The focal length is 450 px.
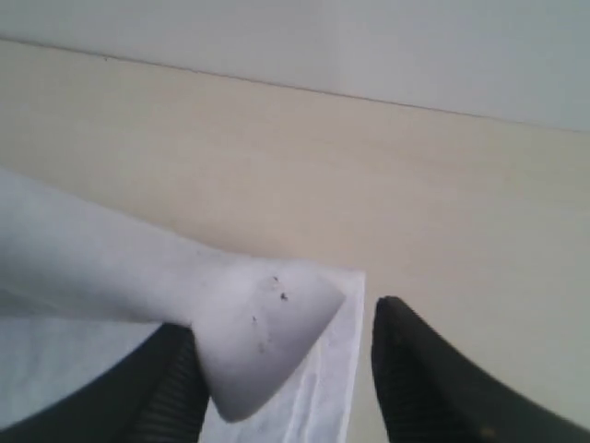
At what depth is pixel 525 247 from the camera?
25.0 cm

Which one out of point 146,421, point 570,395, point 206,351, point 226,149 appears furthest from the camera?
point 226,149

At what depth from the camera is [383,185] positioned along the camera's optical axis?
0.272m

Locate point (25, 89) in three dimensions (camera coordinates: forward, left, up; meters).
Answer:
(0.323, 0.189, 0.079)

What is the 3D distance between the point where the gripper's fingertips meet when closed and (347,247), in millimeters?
142

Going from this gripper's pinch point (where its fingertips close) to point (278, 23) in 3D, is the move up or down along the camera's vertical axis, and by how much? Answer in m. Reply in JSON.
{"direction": "up", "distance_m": 0.129}

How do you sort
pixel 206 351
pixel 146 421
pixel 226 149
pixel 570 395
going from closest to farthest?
1. pixel 146 421
2. pixel 206 351
3. pixel 570 395
4. pixel 226 149

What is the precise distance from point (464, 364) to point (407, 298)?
16.4 cm

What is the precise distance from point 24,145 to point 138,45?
0.101 metres

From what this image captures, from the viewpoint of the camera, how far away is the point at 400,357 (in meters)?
0.096

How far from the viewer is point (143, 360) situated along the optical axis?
8.4 centimetres

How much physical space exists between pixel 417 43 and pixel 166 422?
21.6 cm

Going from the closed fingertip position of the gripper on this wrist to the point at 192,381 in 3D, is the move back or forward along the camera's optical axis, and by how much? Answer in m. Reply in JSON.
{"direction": "back", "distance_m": 0.024}

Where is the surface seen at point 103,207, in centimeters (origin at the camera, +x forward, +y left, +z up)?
(28.0, 11.6, -0.3)

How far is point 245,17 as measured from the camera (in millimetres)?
252

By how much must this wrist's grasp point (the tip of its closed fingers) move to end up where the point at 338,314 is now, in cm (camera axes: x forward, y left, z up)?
(12.4, -2.5, -2.8)

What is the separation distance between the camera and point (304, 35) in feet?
0.825

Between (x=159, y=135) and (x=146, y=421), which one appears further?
(x=159, y=135)

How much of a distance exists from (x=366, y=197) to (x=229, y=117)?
0.106 meters

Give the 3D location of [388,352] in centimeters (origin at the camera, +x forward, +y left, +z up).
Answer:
(10.4, -2.2, -3.4)

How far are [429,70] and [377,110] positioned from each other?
48 mm

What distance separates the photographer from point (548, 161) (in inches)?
10.58

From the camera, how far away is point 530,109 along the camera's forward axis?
263mm

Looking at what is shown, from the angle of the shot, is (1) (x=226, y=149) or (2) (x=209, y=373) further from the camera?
(1) (x=226, y=149)

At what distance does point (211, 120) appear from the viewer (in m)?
0.302

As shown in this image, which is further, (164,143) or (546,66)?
(164,143)

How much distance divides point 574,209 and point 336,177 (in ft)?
0.439
